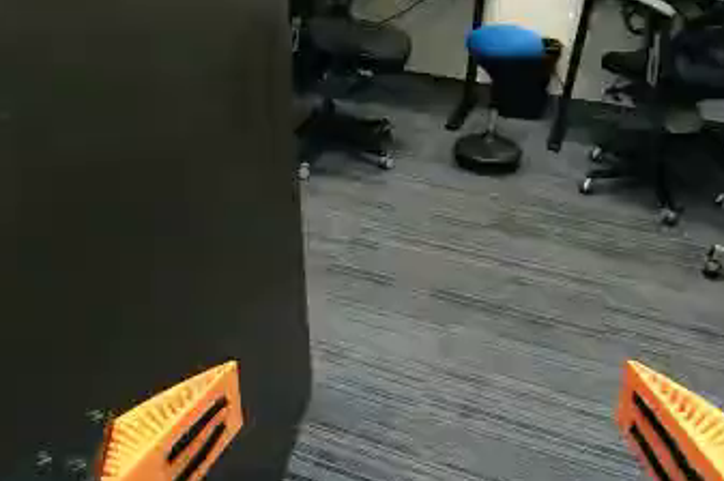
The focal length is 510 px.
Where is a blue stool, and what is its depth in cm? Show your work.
Position in the image: (508, 52)
Edge pixels: (494, 172), (512, 25)
Size in the image = sqrt((512 - 494)^2 + (172 - 25)^2) = 148 px
Physical size ≈ 61.1 cm
Depth = focal length * physical size / size in the image = 510 * 61.1 / 148 = 210.5 cm
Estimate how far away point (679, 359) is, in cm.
148.7
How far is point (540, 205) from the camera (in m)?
2.166
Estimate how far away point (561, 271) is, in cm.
180.1
